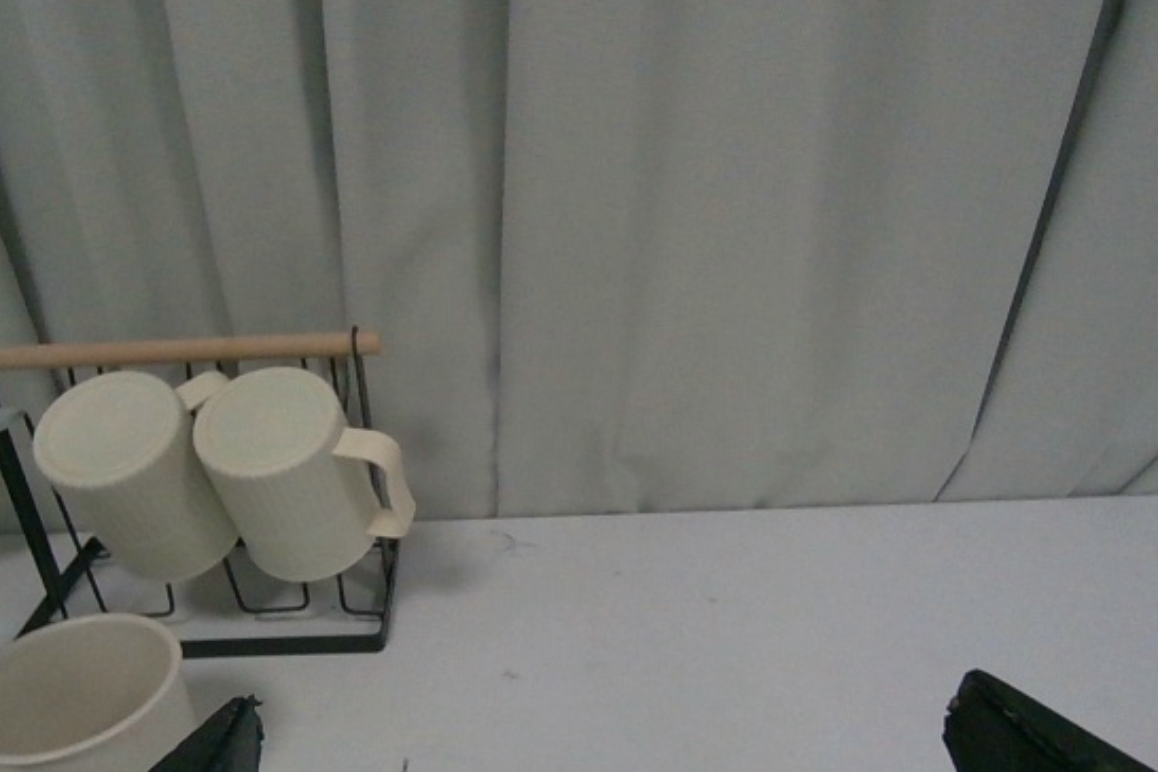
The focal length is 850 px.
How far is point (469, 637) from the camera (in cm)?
51.5
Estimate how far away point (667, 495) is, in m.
0.62
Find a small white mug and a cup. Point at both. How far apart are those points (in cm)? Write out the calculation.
Small white mug: pixel (285, 461), depth: about 40.5 cm
Cup: pixel (111, 440), depth: about 41.0 cm
Difference in the image plane: about 8.7 cm
Depth difference = 41.0 - 40.5 = 0.5 cm
Distance = sqrt(difference in the image plane^2 + depth difference^2) = sqrt(8.7^2 + 0.5^2) = 8.7 cm
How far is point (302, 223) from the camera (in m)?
0.48
